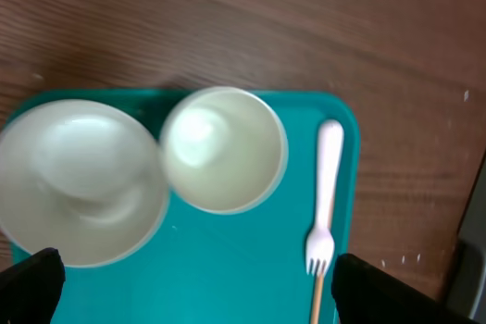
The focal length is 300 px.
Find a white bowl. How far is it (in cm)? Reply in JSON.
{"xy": [78, 193], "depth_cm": 25.0}
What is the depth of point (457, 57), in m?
0.296
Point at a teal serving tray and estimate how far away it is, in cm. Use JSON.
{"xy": [215, 272], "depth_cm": 29.1}
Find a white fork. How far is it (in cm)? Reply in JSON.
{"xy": [330, 134], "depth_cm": 27.3}
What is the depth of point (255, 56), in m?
0.259
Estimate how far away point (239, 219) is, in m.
0.285
